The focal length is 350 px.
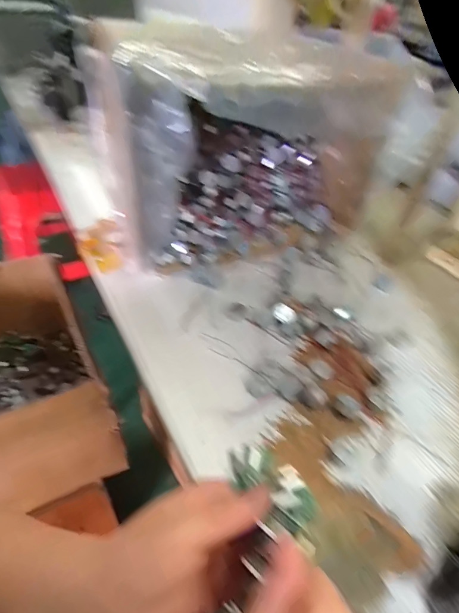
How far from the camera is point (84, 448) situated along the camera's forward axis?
57.4 cm

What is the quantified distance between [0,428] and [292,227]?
52.8 centimetres

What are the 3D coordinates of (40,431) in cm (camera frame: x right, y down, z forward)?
(-26.5, 17.6, 49.3)

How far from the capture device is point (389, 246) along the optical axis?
0.608 metres

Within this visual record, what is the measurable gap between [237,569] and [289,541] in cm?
4.9

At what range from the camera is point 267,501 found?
20.3 centimetres

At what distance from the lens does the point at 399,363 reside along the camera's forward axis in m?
0.435

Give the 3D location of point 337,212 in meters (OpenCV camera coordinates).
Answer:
(0.193, -0.167, 0.625)

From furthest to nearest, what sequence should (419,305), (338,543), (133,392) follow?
(133,392) → (419,305) → (338,543)

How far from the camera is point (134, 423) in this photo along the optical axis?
113.7 centimetres

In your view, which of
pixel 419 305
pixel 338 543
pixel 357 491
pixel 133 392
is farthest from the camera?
pixel 133 392

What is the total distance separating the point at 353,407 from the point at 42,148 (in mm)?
1259

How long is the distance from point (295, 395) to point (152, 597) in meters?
0.232

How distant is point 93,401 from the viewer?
0.505 meters

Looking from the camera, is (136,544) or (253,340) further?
(253,340)

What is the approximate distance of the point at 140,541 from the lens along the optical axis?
196mm

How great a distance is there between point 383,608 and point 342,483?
0.299 feet

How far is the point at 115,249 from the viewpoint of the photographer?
560 millimetres

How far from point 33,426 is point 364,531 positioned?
1.401 feet

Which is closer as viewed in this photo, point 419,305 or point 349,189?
point 419,305

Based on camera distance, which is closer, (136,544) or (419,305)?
(136,544)

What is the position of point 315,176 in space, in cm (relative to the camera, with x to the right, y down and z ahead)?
(15.8, -24.0, 64.9)

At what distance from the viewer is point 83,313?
1.403 meters
